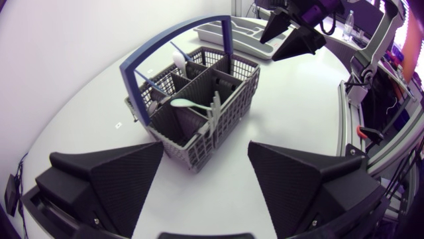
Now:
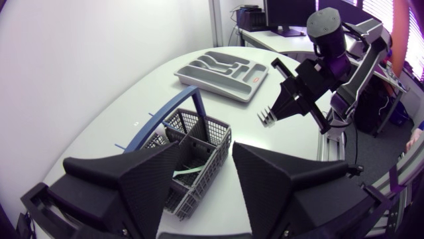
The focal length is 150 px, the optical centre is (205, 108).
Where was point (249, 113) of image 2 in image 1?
[271, 70]
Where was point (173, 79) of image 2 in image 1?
[191, 36]
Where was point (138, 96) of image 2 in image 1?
hidden
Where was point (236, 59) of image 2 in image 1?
[257, 25]
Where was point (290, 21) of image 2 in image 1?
hidden
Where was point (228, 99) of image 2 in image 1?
[249, 55]
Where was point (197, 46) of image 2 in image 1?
hidden
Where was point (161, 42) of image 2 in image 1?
[180, 5]
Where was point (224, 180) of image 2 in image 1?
[248, 127]
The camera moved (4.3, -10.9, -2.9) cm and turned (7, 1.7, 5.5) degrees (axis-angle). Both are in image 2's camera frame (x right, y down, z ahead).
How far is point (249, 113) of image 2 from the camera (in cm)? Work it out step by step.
Same point in image 1: (271, 70)
Lens distortion: too large to triangulate
Depth ≈ 49.9 cm
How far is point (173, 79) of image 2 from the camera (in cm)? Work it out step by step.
Same point in image 1: (191, 36)
Lens distortion: too large to triangulate
Depth ≈ 73.1 cm
